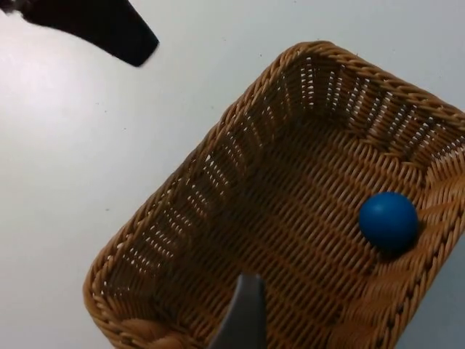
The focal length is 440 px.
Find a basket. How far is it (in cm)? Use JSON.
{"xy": [211, 219], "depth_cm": 38.8}
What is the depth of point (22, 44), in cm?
50.3
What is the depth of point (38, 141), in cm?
44.7
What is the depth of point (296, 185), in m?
0.399
